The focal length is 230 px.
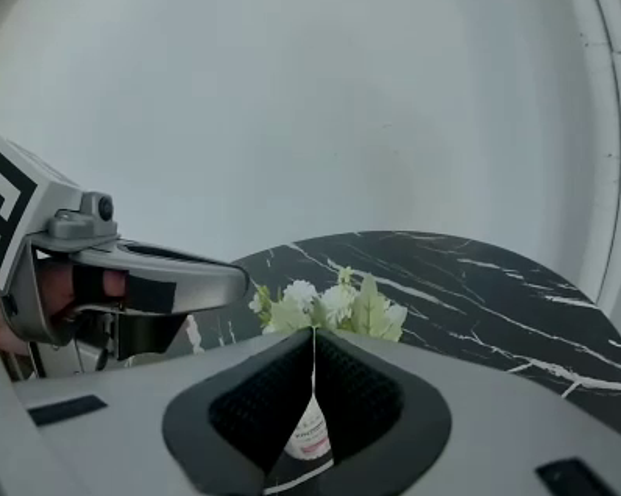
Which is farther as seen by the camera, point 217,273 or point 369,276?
point 369,276

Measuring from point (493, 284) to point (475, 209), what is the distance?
378mm

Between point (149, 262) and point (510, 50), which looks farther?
point (510, 50)

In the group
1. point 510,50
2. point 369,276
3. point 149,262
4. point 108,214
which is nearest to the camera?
point 149,262

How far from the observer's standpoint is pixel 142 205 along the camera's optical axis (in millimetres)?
720

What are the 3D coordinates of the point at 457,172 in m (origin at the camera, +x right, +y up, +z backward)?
(0.411, 0.203, -0.566)

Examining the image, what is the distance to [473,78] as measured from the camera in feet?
1.516

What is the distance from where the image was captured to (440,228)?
0.630m

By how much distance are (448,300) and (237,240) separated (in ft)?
1.981

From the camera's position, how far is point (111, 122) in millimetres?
620

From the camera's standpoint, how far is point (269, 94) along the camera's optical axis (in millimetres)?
558

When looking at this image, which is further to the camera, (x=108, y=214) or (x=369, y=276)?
(x=369, y=276)

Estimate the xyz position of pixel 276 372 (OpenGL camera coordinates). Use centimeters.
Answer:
(-1.2, -4.3, -7.8)

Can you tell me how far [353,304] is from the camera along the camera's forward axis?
0.858 feet

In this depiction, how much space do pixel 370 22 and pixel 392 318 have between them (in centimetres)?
70.6

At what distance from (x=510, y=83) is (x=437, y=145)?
0.309 metres

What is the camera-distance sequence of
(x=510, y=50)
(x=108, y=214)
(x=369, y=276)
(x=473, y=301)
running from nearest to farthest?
(x=108, y=214) → (x=369, y=276) → (x=473, y=301) → (x=510, y=50)

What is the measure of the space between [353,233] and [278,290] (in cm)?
31.0

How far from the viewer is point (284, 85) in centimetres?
54.5

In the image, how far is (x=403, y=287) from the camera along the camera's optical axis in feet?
1.238

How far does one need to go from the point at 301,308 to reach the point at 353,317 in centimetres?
5.8

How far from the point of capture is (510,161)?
0.526 meters

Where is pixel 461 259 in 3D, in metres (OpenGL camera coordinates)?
(0.287, -0.028, -0.406)
